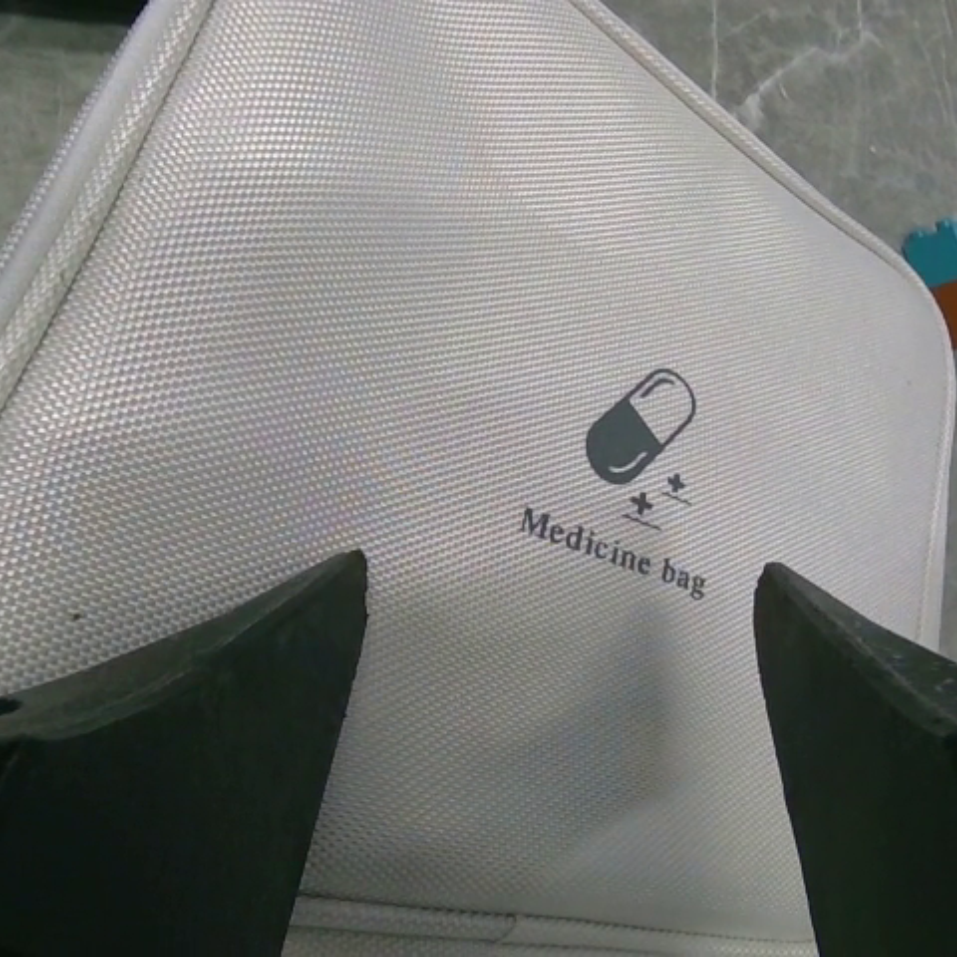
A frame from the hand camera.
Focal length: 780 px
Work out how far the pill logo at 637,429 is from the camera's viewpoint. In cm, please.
18.7 centimeters
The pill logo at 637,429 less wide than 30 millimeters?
Yes
